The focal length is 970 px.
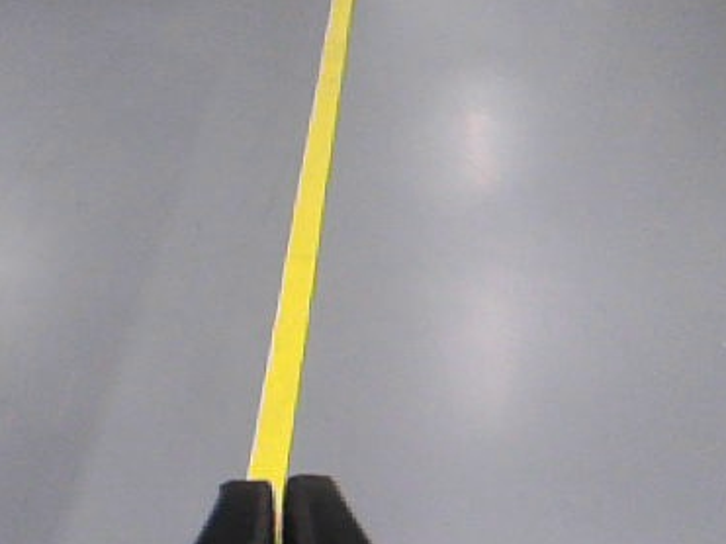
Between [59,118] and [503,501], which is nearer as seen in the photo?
[503,501]

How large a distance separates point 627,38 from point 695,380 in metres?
1.305

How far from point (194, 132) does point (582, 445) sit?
109.0 centimetres

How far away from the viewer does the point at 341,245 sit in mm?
1834

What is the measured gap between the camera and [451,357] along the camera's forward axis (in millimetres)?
1621

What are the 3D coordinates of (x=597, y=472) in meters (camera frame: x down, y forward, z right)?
(0.296, 1.456, 0.343)

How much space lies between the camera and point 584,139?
2.219 meters

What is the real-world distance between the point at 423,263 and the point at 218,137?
1.920 feet

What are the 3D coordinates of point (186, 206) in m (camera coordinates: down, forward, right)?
(-0.129, 1.891, -0.346)

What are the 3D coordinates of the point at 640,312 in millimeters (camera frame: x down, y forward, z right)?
(72, 1762, 486)

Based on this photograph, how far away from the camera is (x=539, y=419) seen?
1529mm

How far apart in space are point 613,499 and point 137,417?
2.315 ft

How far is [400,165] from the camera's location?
207.4 centimetres

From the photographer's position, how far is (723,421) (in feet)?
5.144

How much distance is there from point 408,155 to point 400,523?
97.6 cm

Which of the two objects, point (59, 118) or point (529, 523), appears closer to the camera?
point (529, 523)

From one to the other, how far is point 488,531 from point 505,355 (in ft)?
1.216

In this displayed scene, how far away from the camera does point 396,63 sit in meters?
2.444

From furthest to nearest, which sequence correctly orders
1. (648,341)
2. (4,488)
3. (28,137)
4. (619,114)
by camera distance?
(619,114) → (28,137) → (648,341) → (4,488)

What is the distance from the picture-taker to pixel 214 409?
147.3cm

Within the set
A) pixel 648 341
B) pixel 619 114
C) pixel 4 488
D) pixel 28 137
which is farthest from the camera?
pixel 619 114

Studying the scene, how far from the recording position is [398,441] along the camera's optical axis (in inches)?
57.56

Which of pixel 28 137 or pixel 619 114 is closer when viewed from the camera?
pixel 28 137
